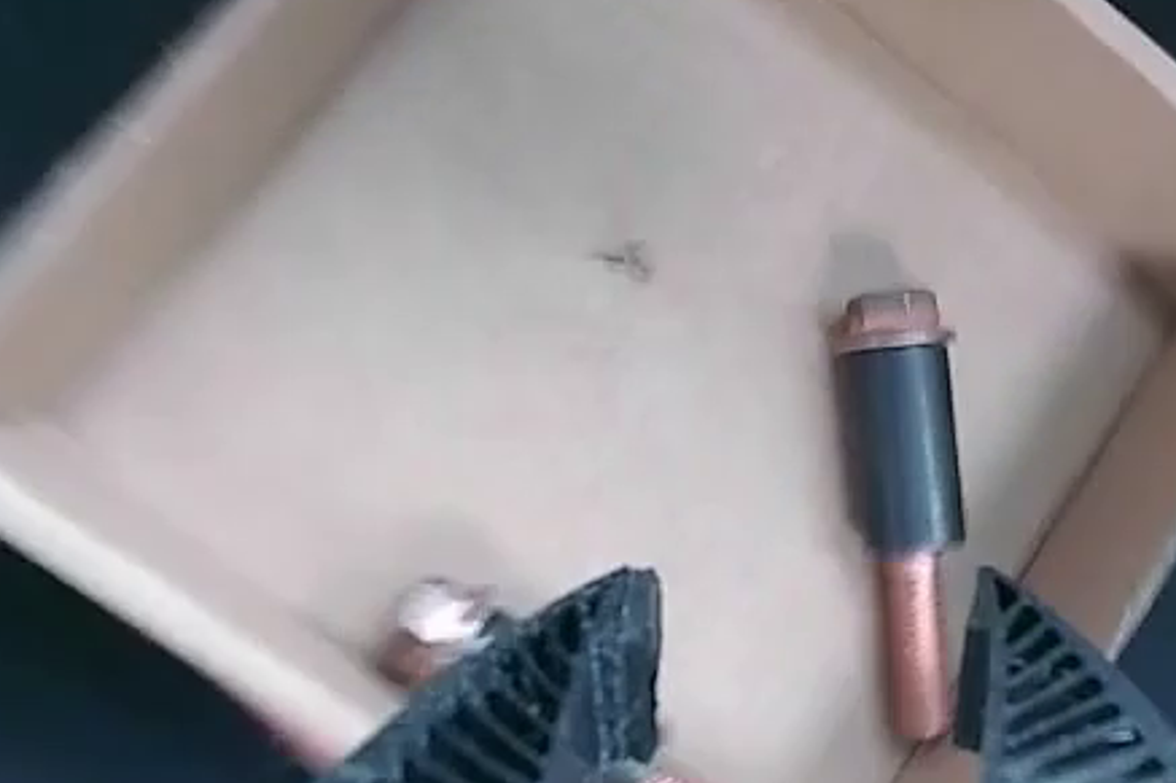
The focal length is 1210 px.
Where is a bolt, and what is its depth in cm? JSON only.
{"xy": [889, 337], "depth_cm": 21.5}
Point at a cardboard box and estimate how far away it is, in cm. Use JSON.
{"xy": [453, 270], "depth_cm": 21.1}
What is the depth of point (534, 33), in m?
0.217
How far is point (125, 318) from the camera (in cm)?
19.3
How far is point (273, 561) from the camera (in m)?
0.201
